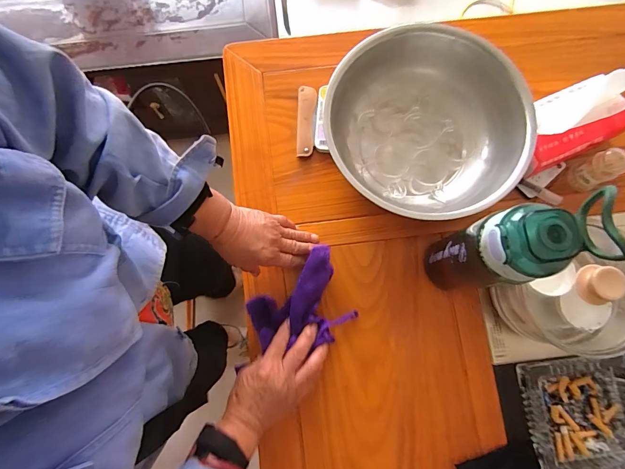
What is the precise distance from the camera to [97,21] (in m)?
0.926

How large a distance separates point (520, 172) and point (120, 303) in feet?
1.618

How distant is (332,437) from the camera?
48.6 centimetres

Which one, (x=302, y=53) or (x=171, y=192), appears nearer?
(x=171, y=192)

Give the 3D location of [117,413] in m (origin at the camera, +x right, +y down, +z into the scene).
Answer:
(-0.150, 0.138, 0.269)

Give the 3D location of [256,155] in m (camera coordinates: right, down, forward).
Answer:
(-0.089, -0.126, 0.568)

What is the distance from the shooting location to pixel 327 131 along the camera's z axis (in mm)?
479

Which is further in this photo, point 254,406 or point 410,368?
point 410,368

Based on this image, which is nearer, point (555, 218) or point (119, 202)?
point (555, 218)

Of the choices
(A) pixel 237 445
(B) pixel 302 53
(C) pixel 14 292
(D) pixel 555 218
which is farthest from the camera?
(B) pixel 302 53

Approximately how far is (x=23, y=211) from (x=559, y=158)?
0.619 metres

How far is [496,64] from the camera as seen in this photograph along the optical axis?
0.510 meters

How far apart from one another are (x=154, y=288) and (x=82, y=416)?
21.1cm

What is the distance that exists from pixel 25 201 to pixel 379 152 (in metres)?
0.473

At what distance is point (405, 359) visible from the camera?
19.82 inches

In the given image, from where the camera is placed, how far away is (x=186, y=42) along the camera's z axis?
897 millimetres

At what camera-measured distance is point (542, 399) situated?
1.576ft

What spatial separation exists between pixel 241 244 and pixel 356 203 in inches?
7.92

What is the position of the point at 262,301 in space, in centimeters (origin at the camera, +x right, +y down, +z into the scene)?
(-7.3, 9.8, 51.9)

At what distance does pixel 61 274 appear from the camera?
0.794ft

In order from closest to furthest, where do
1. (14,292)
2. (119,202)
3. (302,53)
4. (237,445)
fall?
(14,292), (119,202), (237,445), (302,53)

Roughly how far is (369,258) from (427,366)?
0.173m

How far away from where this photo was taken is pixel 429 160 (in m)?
0.570
